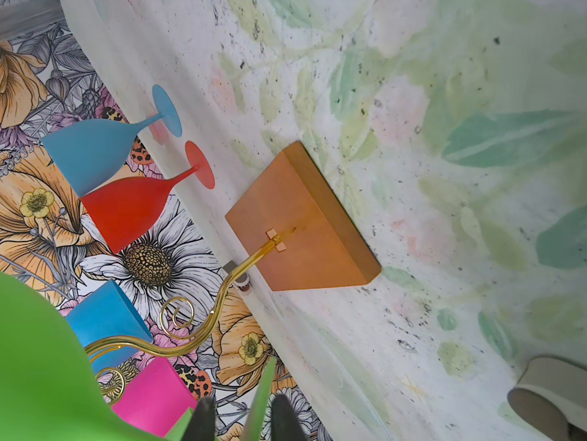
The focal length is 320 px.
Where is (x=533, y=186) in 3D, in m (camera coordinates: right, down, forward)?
(0.105, -0.014, 0.164)

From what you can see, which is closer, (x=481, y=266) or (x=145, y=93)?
(x=481, y=266)

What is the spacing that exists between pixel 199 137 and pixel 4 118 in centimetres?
51.5

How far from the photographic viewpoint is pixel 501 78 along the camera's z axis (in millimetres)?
151

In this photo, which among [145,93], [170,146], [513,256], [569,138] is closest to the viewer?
[569,138]

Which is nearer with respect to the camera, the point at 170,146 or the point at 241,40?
the point at 241,40

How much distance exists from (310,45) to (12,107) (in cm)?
73.1

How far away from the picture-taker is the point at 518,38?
14.0cm

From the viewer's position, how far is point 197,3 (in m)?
0.275

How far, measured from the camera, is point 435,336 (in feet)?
0.885

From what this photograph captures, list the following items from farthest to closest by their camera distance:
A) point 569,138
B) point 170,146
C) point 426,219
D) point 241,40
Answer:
point 170,146, point 241,40, point 426,219, point 569,138

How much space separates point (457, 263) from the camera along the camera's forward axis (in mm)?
217

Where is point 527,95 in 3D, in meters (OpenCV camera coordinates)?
(0.092, -0.046, 0.147)

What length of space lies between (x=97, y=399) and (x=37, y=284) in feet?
2.088

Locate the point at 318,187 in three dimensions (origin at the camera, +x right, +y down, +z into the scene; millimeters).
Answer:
(18, -24, 262)

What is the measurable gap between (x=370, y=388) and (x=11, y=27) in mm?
935

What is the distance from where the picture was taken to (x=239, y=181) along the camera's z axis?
39.9 centimetres

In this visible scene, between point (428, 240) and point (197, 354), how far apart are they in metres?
0.594

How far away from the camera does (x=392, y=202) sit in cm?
22.9

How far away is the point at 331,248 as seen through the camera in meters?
0.275

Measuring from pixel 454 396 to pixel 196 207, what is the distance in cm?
48.0

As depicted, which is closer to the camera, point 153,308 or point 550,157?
point 550,157

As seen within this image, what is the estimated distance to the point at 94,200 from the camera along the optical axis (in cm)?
37.1
